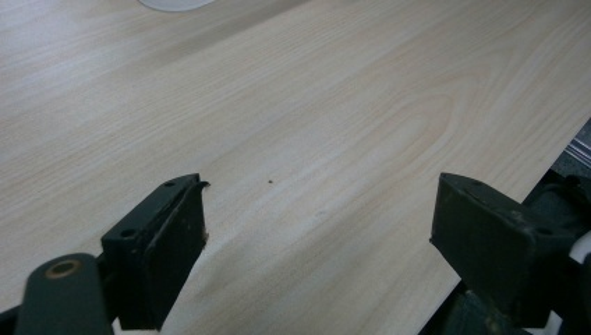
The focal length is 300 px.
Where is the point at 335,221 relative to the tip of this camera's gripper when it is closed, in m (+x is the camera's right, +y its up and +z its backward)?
(0.008, -0.016, -0.021)

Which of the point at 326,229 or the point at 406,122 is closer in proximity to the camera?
the point at 326,229

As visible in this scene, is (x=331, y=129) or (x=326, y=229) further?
(x=331, y=129)

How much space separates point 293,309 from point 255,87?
11.4 centimetres

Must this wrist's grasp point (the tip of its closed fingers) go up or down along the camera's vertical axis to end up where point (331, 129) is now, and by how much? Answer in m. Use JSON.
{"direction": "up", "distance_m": 0.028}

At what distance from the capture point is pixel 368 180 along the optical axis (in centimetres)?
14.7

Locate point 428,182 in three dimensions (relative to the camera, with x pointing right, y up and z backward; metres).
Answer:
(0.066, -0.007, -0.150)

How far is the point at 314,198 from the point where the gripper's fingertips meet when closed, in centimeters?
2.6

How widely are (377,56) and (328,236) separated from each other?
12.5cm

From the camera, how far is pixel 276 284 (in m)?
0.12

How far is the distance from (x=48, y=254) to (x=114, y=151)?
49 millimetres

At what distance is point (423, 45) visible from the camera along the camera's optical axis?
0.670ft

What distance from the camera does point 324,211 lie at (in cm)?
13.6

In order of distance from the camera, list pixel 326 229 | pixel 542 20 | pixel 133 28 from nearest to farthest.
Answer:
pixel 326 229 → pixel 133 28 → pixel 542 20

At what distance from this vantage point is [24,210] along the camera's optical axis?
0.399 feet

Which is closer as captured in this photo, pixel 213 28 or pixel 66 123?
pixel 66 123

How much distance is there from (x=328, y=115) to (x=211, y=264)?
95 millimetres

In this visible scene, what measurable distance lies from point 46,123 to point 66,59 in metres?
0.04

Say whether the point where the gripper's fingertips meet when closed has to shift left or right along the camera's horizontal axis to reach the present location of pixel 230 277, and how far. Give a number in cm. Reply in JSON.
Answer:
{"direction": "left", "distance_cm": 3.5}

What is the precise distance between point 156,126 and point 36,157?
52mm

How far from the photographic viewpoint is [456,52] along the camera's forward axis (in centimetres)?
20.5

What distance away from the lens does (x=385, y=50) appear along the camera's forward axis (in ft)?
0.65

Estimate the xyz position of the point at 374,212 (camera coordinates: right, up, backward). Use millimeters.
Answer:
(36, -21, -139)

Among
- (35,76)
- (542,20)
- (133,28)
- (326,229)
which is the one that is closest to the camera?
(326,229)

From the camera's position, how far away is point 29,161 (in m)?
0.13

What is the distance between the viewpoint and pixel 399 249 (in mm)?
131

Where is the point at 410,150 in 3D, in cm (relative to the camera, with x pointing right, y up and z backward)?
(6.0, 0.9, -15.9)
